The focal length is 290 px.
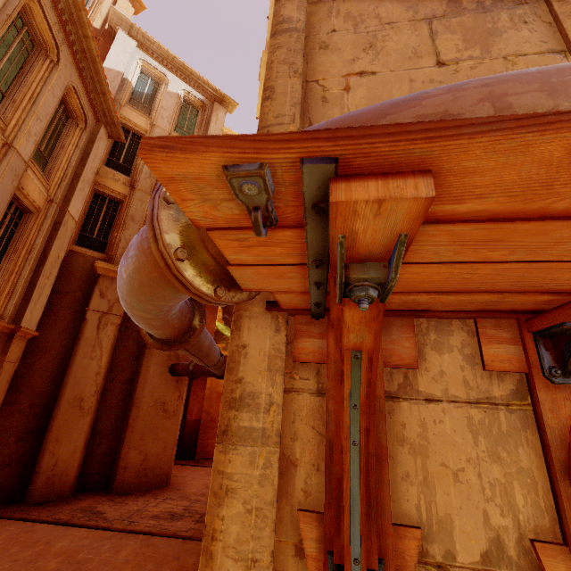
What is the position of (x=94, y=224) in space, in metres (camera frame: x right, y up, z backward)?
(-7.74, 2.47, -11.55)

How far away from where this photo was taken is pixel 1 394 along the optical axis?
7.69 meters

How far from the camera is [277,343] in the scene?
1.68 m

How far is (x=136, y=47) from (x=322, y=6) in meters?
16.4

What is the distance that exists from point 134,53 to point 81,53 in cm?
701

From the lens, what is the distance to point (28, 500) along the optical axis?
8.19 metres

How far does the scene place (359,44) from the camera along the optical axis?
2.72m

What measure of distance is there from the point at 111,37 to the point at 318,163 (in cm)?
2038

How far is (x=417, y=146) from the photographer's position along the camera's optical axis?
58 cm

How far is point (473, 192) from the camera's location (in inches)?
27.1

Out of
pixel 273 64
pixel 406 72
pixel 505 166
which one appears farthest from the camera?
pixel 273 64

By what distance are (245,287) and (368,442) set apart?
92 cm

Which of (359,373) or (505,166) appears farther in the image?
(359,373)

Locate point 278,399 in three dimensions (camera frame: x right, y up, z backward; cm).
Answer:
(-4, -63, -157)

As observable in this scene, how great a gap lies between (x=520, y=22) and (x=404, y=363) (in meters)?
3.20

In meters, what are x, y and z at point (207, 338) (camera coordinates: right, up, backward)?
(-1.20, -0.81, -4.38)

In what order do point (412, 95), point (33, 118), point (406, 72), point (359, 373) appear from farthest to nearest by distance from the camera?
point (33, 118) → point (406, 72) → point (359, 373) → point (412, 95)

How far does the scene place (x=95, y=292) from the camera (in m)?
10.5

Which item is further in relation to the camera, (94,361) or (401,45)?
(94,361)

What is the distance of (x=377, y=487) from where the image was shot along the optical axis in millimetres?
1374

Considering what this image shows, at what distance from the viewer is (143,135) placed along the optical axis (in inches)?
542

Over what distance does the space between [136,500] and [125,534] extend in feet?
8.02

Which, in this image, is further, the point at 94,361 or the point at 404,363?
the point at 94,361
